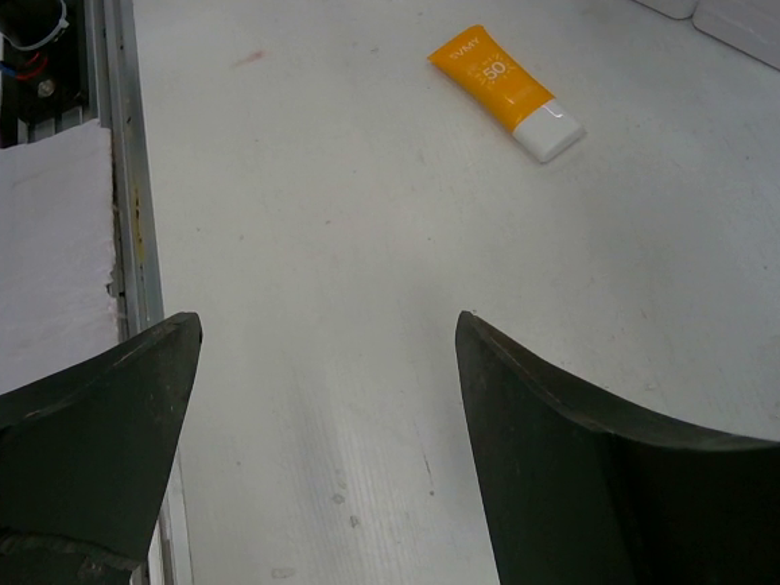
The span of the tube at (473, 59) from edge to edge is 33mm.
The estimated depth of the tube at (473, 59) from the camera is 358mm.
